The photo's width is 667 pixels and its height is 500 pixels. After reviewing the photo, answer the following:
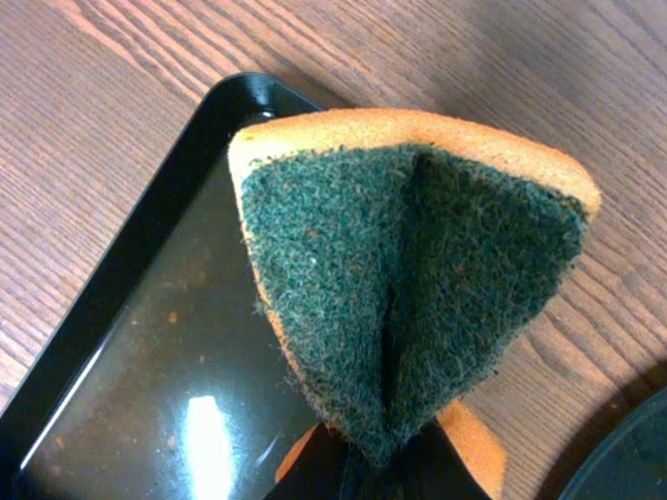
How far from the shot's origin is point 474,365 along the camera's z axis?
6.5 cm

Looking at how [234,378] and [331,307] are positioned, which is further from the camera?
[234,378]

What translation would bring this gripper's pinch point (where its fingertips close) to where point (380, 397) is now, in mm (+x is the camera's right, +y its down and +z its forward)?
(-1, -11, -24)

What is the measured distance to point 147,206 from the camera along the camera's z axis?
0.24m

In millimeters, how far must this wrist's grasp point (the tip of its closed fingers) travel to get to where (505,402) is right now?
198

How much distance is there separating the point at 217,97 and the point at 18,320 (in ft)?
0.56

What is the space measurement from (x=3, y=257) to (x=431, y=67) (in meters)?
0.27

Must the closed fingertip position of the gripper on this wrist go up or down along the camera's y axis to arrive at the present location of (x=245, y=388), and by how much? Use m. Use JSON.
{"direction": "down", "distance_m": 0.045}

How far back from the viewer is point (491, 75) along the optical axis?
269mm

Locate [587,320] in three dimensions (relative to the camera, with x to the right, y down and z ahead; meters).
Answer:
(0.155, 0.043, 0.260)

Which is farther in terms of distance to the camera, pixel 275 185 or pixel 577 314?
pixel 577 314

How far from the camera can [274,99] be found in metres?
0.25

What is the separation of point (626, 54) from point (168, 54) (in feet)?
0.92

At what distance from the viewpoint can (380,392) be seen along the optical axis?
71 mm

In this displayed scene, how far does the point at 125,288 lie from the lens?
259mm

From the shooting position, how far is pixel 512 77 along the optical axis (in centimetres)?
26.8

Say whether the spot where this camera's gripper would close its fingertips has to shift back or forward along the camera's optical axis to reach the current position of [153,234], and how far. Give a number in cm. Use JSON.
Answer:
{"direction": "forward", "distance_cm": 15.9}

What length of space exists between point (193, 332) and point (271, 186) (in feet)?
0.73

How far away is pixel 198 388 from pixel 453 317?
23.0cm

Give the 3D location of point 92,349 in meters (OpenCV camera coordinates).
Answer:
(-0.132, 0.055, 0.262)

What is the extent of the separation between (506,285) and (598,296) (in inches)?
9.60

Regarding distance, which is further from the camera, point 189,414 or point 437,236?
point 189,414

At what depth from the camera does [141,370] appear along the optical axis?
26.5 centimetres

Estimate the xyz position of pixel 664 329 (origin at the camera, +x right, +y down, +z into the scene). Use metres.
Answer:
(0.205, 0.050, 0.258)

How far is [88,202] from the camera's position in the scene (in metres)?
0.27
